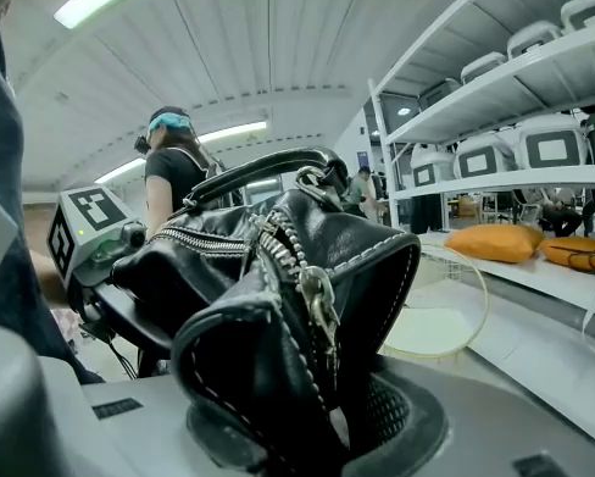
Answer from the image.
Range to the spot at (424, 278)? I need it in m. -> That's 1.597m.
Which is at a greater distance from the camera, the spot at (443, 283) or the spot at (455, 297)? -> The spot at (443, 283), it's more distant.
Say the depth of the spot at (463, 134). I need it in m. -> About 1.118m.
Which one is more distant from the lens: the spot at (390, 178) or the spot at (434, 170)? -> The spot at (390, 178) is further away.
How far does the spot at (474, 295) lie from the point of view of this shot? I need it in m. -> Roughly 0.947m.
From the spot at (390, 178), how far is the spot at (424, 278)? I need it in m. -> About 1.077m apart.
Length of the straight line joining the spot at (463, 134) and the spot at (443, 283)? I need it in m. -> It's about 1.319m.
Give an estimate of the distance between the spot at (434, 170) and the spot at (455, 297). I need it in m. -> Around 0.933m.
